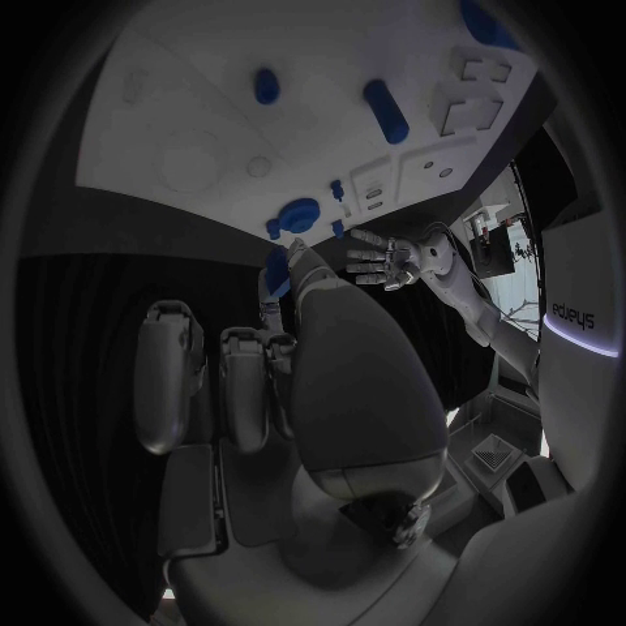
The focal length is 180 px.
<question>Checking: how far is point <450, 371> from my camera right now? Give it in meters. Reply in plain English.</question>
<answer>Point <450, 371> has a depth from the camera of 1.071 meters.</answer>
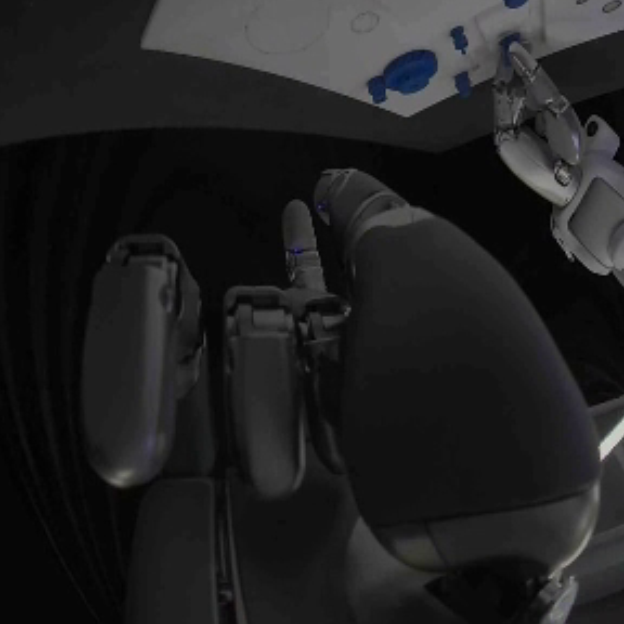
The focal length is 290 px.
<question>Checking: how far is point <581, 1> from my camera right now? Give it in meters. Reply in plain English.</question>
<answer>Point <581, 1> has a depth from the camera of 0.115 meters.</answer>
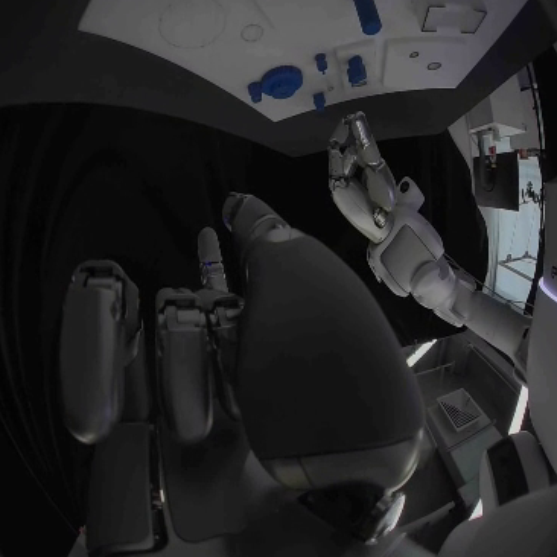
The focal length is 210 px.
<question>Checking: how far is point <236, 87> from my camera right now? Give it in meters. Reply in plain English.</question>
<answer>Point <236, 87> has a depth from the camera of 0.243 meters.</answer>
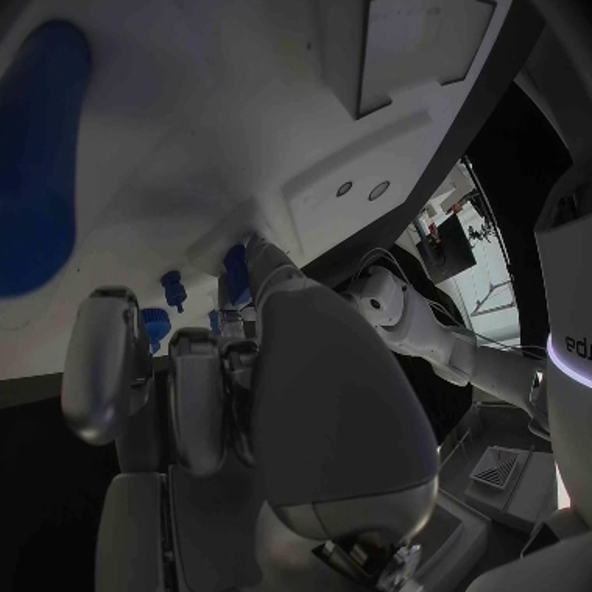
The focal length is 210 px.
<question>Checking: how far is point <278, 195> from my camera right now? Give it in meters. Reply in plain English.</question>
<answer>Point <278, 195> has a depth from the camera of 0.123 meters.</answer>
